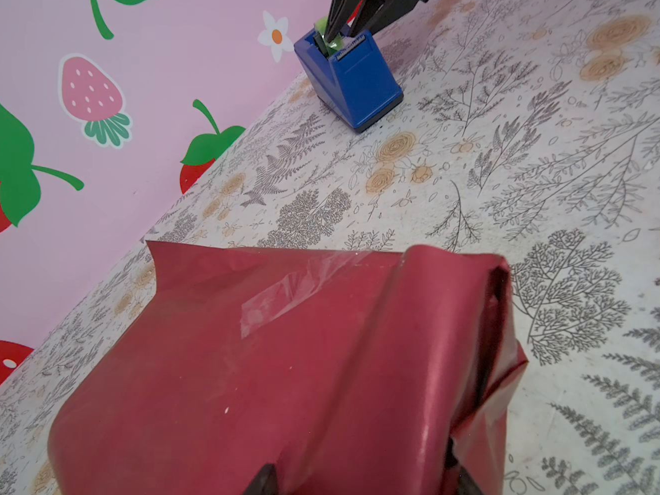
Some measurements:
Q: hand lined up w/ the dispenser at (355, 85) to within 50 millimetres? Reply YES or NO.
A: NO
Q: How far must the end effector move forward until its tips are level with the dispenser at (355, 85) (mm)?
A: 317
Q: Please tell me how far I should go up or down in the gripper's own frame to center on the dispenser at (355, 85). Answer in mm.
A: up by 109
